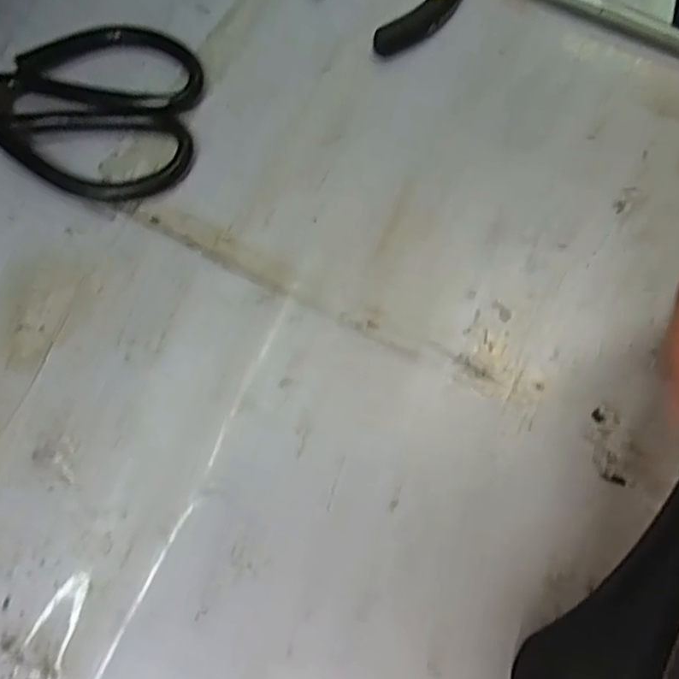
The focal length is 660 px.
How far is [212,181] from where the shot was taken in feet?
1.100

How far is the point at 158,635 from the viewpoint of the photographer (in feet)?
0.900

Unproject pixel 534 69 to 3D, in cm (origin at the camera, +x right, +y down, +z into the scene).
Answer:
(10.6, -14.7, 34.9)

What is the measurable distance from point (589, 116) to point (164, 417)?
0.264 m

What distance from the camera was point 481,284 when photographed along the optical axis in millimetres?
318

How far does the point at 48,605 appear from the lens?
28.3 centimetres

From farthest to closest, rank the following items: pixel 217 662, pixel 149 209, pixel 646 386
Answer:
pixel 149 209, pixel 646 386, pixel 217 662

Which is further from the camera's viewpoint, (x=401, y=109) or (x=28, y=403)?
(x=401, y=109)

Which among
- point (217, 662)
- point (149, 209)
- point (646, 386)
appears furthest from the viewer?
point (149, 209)

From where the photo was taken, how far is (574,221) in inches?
12.73

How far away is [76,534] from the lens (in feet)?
0.949

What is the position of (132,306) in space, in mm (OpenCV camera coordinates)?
(-98, -16, 317)

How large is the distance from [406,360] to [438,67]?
167 mm

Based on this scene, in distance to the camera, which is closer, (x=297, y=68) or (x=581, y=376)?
(x=581, y=376)

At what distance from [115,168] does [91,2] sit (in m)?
0.112

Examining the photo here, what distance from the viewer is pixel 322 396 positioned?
305 millimetres

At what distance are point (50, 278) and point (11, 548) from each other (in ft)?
0.400

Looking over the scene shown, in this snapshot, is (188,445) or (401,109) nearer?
(188,445)

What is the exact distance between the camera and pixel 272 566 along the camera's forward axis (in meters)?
0.284

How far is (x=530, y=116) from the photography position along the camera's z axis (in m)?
0.342

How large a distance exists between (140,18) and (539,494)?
0.327m

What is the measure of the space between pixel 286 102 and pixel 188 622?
0.255m

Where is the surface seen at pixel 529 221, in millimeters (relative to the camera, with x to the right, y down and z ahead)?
(96, -59, 323)
